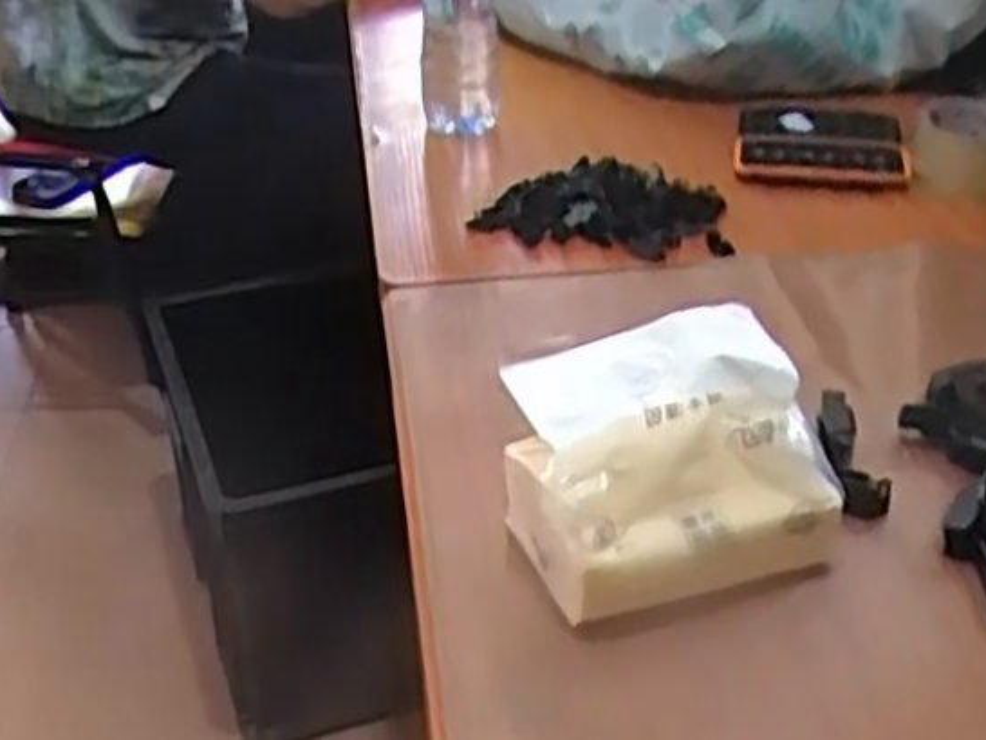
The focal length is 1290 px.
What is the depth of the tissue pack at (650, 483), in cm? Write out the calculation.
Endpoints: (506, 524), (819, 446)
Physical size ~ 15.5 cm
Size in pixels = sqrt((819 - 506)**2 + (524 - 446)**2) = 323 px
Depth = focal length * physical size / size in pixels = 1290 * 15.5 / 323 = 61.9 cm
